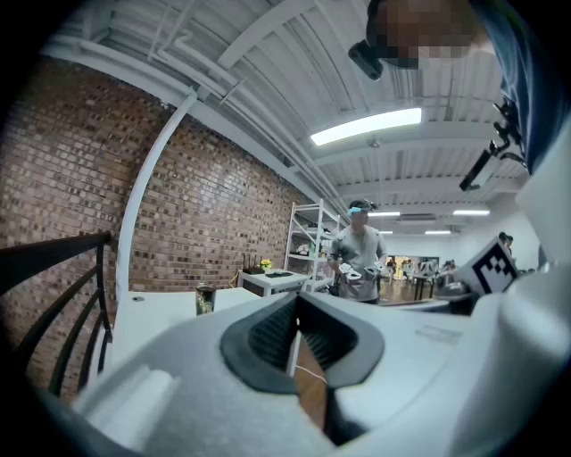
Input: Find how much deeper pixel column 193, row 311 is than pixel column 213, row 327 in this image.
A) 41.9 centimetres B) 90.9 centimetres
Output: A
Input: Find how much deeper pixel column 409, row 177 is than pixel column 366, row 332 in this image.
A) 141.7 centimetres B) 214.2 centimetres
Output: B
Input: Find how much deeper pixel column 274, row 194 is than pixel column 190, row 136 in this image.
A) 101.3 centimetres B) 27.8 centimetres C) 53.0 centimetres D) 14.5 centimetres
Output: A
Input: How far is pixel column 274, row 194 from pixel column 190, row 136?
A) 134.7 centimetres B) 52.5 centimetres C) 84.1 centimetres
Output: A
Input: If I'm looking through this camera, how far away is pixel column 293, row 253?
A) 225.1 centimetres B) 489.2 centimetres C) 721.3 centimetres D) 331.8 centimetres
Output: A
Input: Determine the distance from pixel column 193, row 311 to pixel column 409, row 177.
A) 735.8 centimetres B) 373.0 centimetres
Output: B
